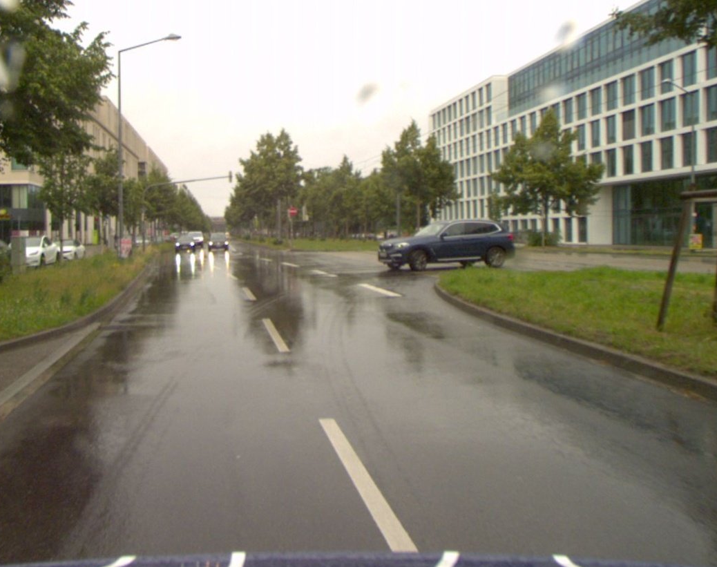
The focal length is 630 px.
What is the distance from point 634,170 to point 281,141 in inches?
1424

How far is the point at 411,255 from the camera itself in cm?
2141

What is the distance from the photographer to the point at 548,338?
9.00 metres

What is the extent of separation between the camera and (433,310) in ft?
43.6

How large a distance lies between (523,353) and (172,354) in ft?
15.3

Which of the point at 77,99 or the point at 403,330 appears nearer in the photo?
the point at 403,330

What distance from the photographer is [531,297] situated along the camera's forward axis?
520 inches

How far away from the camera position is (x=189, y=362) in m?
7.61

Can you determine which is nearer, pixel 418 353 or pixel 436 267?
pixel 418 353

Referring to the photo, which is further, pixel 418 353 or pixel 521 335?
pixel 521 335

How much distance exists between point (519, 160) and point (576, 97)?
24.9 metres

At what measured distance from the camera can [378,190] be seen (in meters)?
63.0

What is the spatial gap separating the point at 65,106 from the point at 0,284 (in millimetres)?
5234

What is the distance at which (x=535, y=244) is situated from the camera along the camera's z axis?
57082 mm

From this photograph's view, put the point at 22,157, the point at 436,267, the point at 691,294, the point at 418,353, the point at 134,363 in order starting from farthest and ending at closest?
the point at 436,267 → the point at 691,294 → the point at 22,157 → the point at 418,353 → the point at 134,363

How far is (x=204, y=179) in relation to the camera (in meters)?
47.1

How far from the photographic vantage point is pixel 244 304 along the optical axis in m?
14.7

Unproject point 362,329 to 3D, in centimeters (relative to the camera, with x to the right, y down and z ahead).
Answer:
(-6, 75, 1095)

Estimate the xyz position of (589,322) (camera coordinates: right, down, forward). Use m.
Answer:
(3.20, 0.52, 10.07)

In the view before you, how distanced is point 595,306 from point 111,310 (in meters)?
9.29

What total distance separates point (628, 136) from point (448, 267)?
174 feet

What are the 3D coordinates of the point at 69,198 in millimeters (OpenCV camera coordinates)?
(-12024, -3486, 23963)

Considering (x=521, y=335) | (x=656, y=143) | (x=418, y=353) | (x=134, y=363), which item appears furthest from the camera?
(x=656, y=143)
